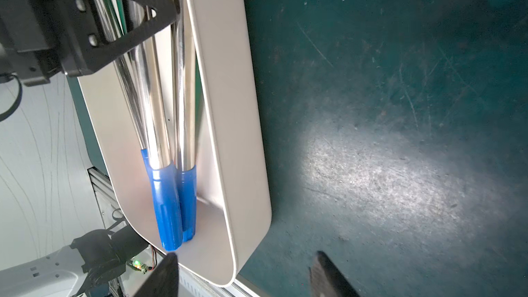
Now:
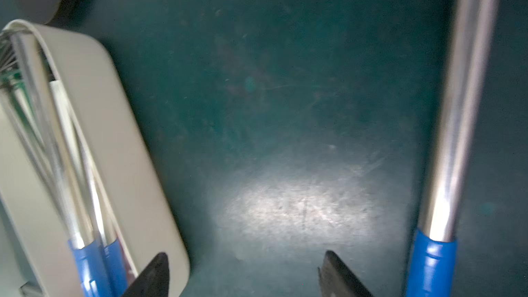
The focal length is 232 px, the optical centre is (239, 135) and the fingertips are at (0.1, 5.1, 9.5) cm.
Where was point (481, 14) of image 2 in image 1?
out of view
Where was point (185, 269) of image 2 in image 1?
[266, 223]
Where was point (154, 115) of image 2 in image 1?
[277, 23]
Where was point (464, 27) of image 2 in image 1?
out of view
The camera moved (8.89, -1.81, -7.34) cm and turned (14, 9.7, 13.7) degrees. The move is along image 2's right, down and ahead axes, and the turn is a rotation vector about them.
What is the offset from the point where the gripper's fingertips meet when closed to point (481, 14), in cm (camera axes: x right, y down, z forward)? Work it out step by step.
In image 1: out of view, so can't triangulate
Estimated depth ≈ 13.9 cm
Right of the camera ≈ 14.5 cm
Down from the camera ≈ -6.7 cm
From the fingertips = (right, down, depth) - fingertips = (14.5, -6.7, 13.9) - (0.1, 5.1, 9.5) = (14.4, -11.8, 4.4) cm
Between the fingers? no
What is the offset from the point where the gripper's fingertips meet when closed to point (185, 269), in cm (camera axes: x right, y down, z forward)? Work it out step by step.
In image 1: (266, 223)
Lens distortion: small
Without the rotation = (266, 223) rotated by (-14, -9.7, -13.7) degrees = (257, 288)
Shift in x = 257 - 185 = 72 px
Pixels from centre = 257 - 239 = 18 px
Depth = (focal length · move right - pixels from centre · move ahead) / shift = (232 · 8.89 - 18 · (-7.34)) / 72 = (2062.48 - (-132.12)) / 72 = 2194.6 / 72 = 30.5 cm
Right of the camera ≈ -7.1 cm
Down from the camera ≈ 16.6 cm
From the fingertips = (right, down, depth) - fingertips = (-7.1, 16.6, 30.5) - (0.1, 5.1, 9.5) = (-7.2, 11.5, 21.0) cm
Between the fingers? no
